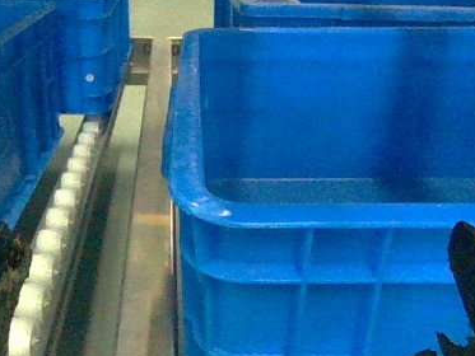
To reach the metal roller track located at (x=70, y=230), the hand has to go left.
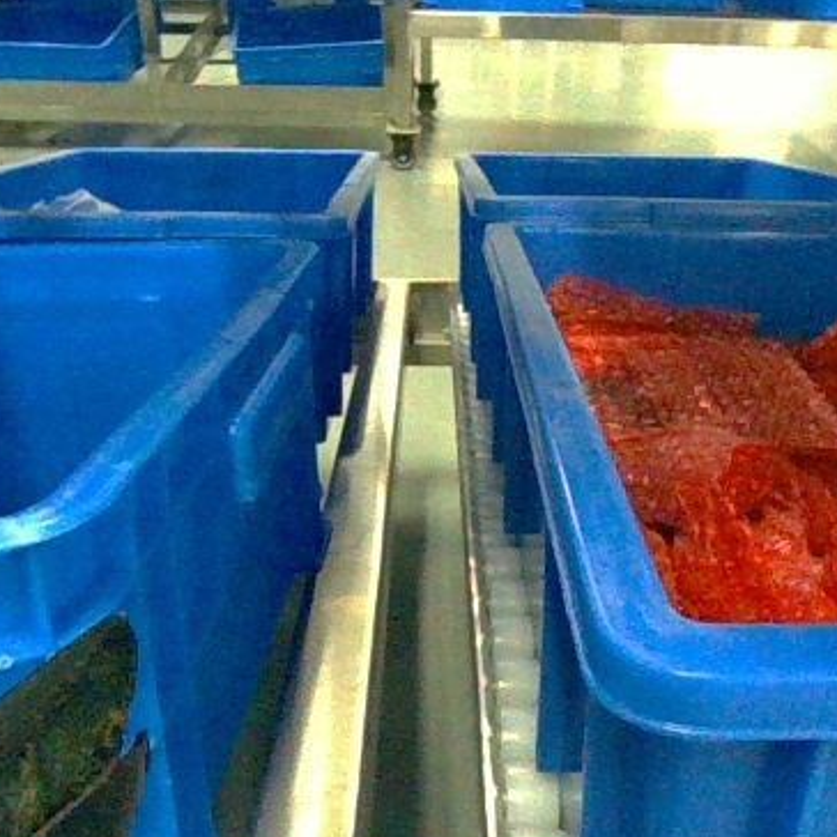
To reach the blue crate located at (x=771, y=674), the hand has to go right.
